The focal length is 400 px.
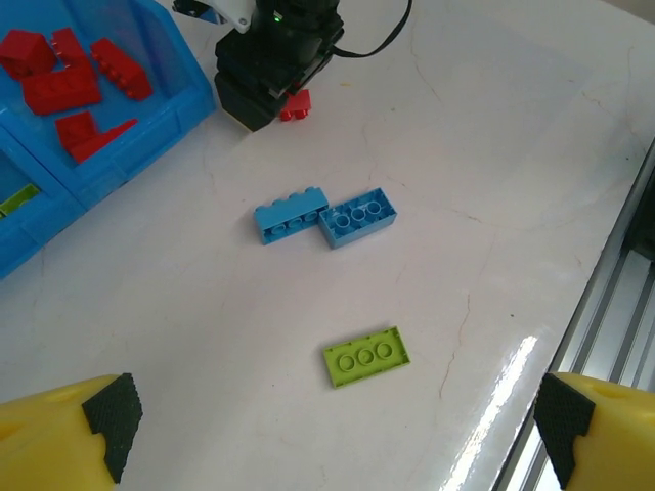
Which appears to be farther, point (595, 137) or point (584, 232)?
point (595, 137)

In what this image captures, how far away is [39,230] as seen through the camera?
0.311 metres

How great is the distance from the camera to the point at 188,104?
0.359m

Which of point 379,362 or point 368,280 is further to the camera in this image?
point 368,280

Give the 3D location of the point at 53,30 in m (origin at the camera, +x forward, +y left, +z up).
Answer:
(0.436, 0.300, 0.235)

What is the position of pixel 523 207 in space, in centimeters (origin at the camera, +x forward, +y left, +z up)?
(40.1, -19.6, 3.8)

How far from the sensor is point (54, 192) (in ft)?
0.994

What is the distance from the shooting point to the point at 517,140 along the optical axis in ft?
1.435

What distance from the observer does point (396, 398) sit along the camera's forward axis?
12.40 inches

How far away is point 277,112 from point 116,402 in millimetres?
297

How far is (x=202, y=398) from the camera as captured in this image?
0.304m

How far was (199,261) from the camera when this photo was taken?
0.350 meters

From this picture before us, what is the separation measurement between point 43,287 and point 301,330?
217mm

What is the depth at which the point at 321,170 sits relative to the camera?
40.1 centimetres

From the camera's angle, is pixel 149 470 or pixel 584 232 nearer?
pixel 149 470

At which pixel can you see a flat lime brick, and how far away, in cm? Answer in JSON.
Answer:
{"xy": [366, 356], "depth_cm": 32.0}

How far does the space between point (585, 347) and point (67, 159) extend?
502mm

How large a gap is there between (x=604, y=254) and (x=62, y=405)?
44.5 cm
